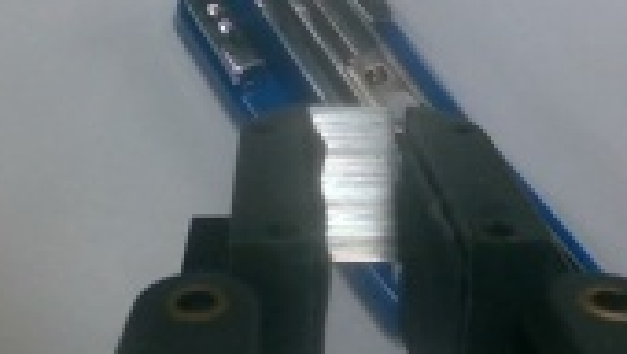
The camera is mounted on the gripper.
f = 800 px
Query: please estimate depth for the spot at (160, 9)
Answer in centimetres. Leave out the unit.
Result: 25.6
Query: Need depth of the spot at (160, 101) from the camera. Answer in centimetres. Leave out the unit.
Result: 23.6
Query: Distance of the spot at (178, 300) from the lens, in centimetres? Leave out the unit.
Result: 7.1
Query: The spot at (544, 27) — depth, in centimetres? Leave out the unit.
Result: 25.5
